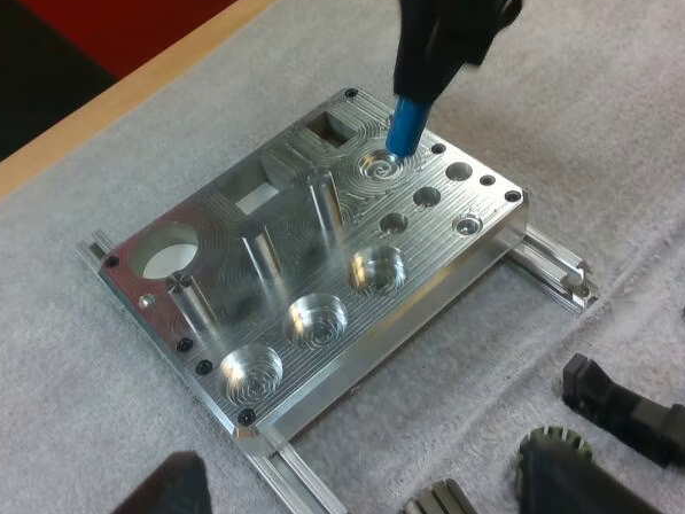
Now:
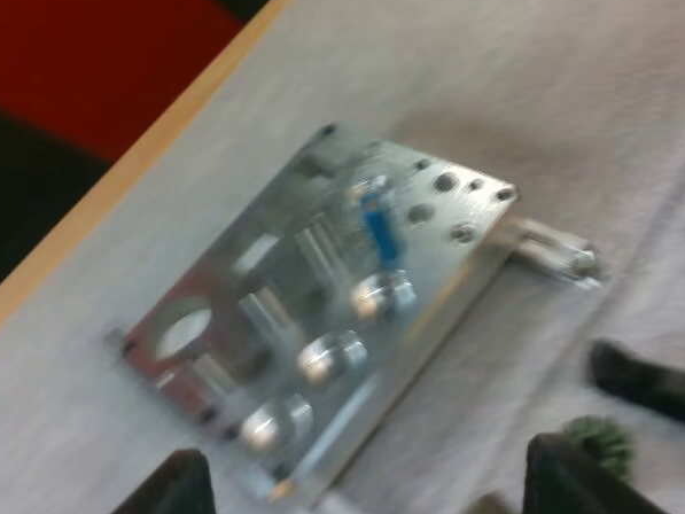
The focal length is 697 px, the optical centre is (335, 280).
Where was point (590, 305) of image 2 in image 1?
[572, 322]
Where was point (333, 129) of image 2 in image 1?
[354, 93]
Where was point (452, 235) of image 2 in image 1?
[454, 225]
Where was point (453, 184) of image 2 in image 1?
[464, 174]
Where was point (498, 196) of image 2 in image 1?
[505, 197]
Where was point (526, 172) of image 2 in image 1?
[536, 179]
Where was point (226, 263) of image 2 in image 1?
[224, 201]
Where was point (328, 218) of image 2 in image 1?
[335, 180]
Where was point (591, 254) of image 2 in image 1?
[582, 272]
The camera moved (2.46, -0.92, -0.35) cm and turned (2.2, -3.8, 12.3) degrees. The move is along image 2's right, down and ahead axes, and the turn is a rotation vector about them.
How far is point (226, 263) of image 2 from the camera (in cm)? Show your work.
Same point in image 1: (224, 201)
Lens distortion: small
With the camera's turn undone = (224, 201) rotated by (-2.2, 3.8, -12.3) degrees = (260, 249)
Disparity in x = 260 - 226 = 34 px
Pixels from centre = 260 - 335 = -75 px
Depth = (focal length * move right - pixels from centre * move ahead) / disparity = (697 * 2.46 - (-75) * (-0.35)) / 34 = (1714.62 - 26.25) / 34 = 1688.37 / 34 = 49.7 cm
